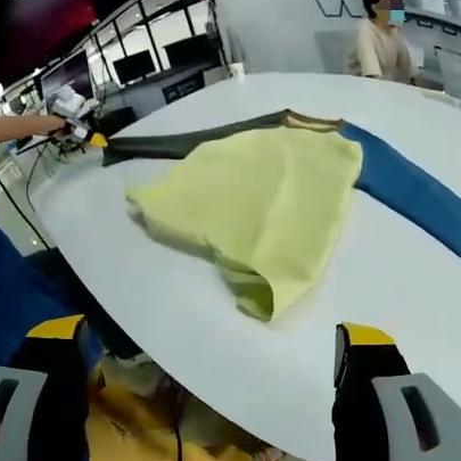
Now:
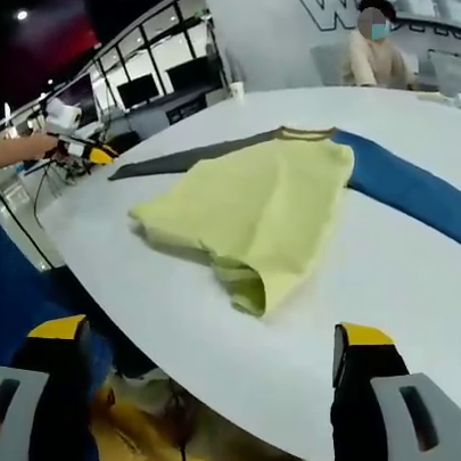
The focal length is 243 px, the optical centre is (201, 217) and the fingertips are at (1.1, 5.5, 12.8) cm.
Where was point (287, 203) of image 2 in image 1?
[294, 199]
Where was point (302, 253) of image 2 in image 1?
[309, 257]
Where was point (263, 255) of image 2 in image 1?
[270, 259]
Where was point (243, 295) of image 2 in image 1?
[249, 298]
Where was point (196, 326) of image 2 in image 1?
[201, 328]
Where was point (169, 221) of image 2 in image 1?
[169, 211]
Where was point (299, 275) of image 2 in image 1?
[307, 282]
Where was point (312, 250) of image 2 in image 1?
[319, 255]
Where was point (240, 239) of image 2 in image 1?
[246, 236]
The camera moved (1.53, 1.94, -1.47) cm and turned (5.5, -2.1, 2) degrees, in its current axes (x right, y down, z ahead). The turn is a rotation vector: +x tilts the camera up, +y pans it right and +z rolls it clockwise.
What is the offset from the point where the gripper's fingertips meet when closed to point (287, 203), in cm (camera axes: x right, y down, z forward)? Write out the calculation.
Match in image 1: (294, 199)
Lens distortion: small
With the camera's turn undone = (294, 199) rotated by (-5.5, 2.1, -2) degrees = (304, 219)
Parallax in x = 304 - 287 = 17 px
Pixels from centre = 304 - 201 = 103 px
Depth = (focal length * move right - pixels from centre * move ahead) / parallax = (243 * 1.53 - 103 * (-1.47)) / 17 = (371.79 - (-151.41)) / 17 = 523.2 / 17 = 30.8 cm
Right of the camera: about 11.3 cm
Down from the camera: about -1.9 cm
From the fingertips = (right, down, depth) - fingertips = (11.3, -1.9, 30.8) - (1.1, 5.5, 12.8) = (10.2, -7.4, 18.0) cm
Between the fingers? no
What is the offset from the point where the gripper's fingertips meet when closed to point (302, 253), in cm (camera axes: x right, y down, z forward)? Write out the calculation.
Match in image 1: (309, 257)
Lens distortion: noticeable, but triangulation still works here
With the camera's turn undone = (309, 257) rotated by (-5.5, 2.1, -2) degrees = (324, 278)
Parallax in y = 278 - 253 = 25 px
Pixels from centre = 278 - 217 = 61 px
Depth = (focal length * move down - pixels from centre * move ahead) / parallax = (243 * 1.94 - 61 * (-1.47)) / 25 = (471.42 - (-89.67)) / 25 = 561.09 / 25 = 22.4 cm
Right of the camera: about 9.9 cm
Down from the camera: about 3.6 cm
From the fingertips = (right, down, depth) - fingertips = (9.9, 3.6, 22.4) - (1.1, 5.5, 12.8) = (8.8, -1.9, 9.6) cm
Between the fingers? no
